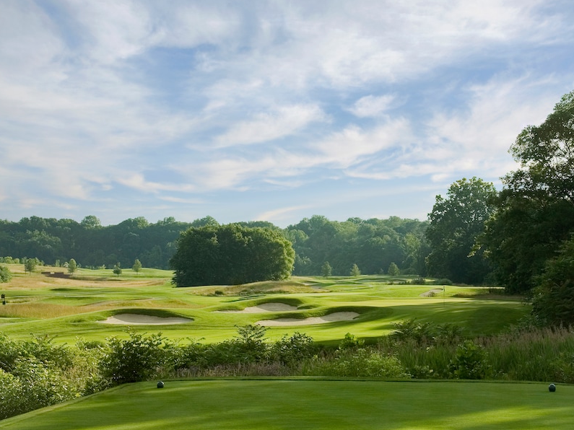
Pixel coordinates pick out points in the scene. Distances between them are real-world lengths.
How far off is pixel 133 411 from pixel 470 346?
6.96 m

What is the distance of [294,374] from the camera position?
39.2ft

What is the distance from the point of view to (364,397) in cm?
782

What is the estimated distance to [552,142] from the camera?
35067 mm

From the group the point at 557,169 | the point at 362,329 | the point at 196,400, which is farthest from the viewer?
the point at 557,169

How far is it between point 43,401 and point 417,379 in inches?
237

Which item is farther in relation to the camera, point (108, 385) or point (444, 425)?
point (108, 385)

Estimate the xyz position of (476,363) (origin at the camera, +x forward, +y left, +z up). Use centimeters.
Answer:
(1130, -360, -281)

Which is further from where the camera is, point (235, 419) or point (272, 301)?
point (272, 301)

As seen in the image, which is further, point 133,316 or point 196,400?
point 133,316

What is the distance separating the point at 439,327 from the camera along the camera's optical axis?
17.7 meters

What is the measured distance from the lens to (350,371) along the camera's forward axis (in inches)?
446

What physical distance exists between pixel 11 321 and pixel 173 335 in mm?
12707

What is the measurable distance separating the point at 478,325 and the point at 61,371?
14316 mm

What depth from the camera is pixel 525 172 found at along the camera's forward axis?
33.5 meters

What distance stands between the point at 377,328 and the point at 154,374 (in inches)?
470

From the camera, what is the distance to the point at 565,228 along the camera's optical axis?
104 ft

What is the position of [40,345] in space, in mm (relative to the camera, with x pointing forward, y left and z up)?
(14595, 5903, -3130)

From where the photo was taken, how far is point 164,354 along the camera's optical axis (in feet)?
39.4

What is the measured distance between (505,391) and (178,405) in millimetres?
4396

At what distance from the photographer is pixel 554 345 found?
12584mm

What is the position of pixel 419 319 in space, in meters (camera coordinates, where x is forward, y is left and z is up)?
(23.56, -5.24, -4.14)

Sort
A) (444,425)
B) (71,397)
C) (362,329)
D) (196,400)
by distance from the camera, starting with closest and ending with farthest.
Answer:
(444,425), (196,400), (71,397), (362,329)
